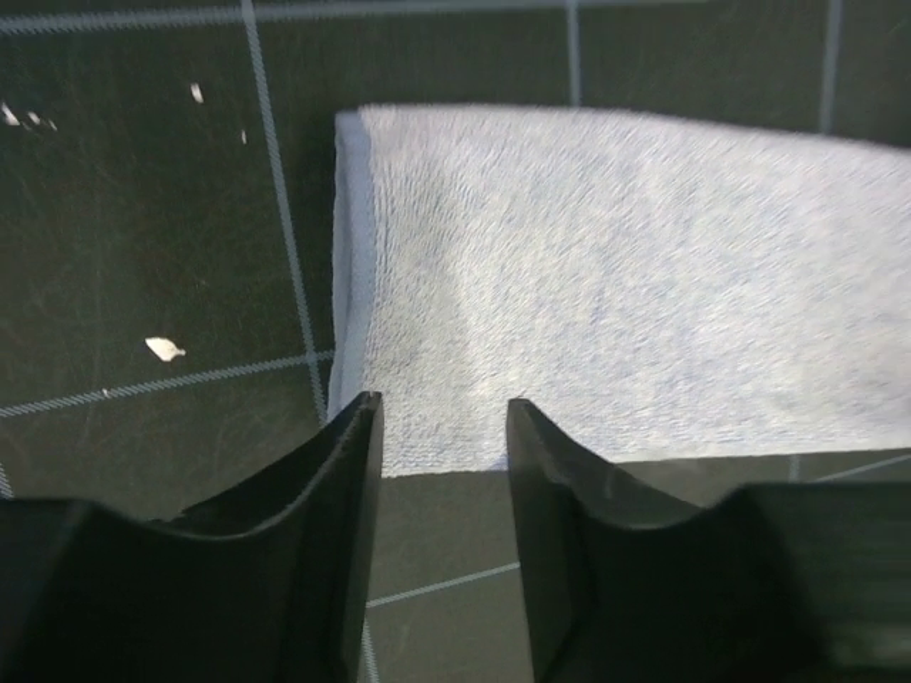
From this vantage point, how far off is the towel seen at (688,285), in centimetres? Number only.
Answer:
21.0
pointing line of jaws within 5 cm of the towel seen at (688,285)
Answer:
No.
